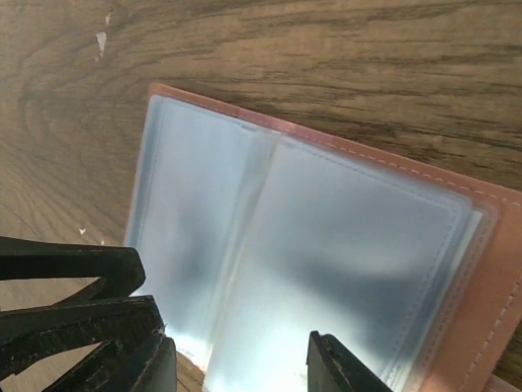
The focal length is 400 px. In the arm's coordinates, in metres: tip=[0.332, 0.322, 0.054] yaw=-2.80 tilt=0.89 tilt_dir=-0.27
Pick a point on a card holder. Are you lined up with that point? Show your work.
Card holder: at (275, 230)
Spot straight below the gripper: (311, 335)
Offset right in the image ≈ -0.011 m
Offset up in the image ≈ 0.031 m
Image right, in the arm's axes = (cos(yaw), sin(yaw)) = (cos(-2.80), sin(-2.80)) = (-0.942, -0.335)
Image up, in the arm's axes = (-sin(yaw), cos(yaw)) = (0.335, -0.942)
Move = offset right · image right + offset up · image up = -0.011 · (-0.942, -0.335) + 0.031 · (0.335, -0.942) = (0.021, -0.026) m
Target = tip + move = (0.332, 0.322) + (0.021, -0.026) = (0.353, 0.296) m
Length of the move = √(0.021² + (-0.026)²) = 0.033 m
Lined up (within 0.02 m)? 0.033 ≥ 0.02, so no
